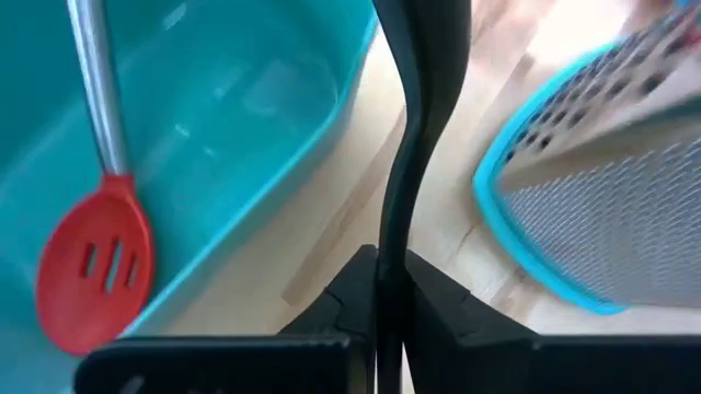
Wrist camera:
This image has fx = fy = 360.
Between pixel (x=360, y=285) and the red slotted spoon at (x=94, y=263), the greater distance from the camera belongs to the red slotted spoon at (x=94, y=263).
